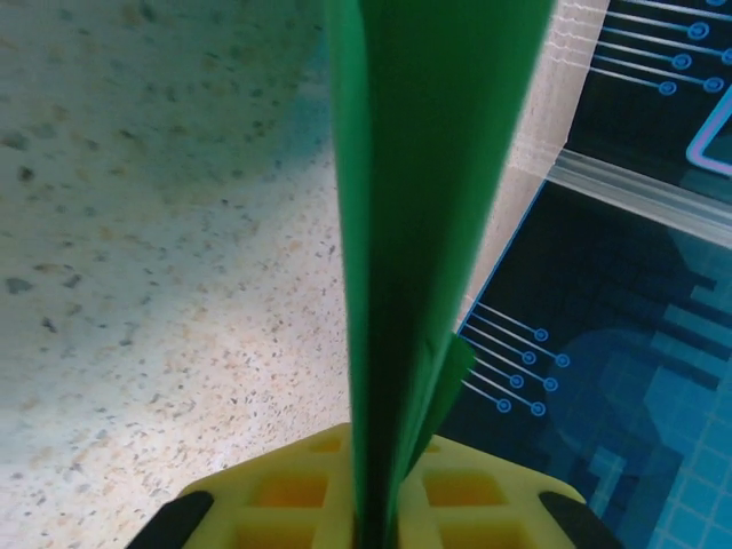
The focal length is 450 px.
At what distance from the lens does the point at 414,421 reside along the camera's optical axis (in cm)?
7.0

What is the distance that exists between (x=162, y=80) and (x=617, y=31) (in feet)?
1.83

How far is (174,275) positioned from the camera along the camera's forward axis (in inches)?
4.46

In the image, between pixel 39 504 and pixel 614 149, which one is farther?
pixel 614 149

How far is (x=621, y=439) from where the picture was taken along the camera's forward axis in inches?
21.80

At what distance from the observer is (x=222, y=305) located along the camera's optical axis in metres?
0.14

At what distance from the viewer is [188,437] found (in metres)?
0.15

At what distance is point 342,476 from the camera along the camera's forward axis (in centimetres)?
6.7

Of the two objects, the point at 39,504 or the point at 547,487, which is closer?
the point at 547,487

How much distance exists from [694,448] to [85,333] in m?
0.66

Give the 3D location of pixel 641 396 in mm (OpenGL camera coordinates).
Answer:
(350, -150, -568)

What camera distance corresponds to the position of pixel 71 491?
0.12 m

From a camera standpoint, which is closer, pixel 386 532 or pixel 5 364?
pixel 386 532

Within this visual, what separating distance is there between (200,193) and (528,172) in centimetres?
45.3

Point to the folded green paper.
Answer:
(423,172)

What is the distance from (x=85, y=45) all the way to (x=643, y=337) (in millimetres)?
678

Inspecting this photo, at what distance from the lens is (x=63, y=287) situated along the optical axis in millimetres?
89

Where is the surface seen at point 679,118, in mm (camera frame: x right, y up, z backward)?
(378, 194, -535)
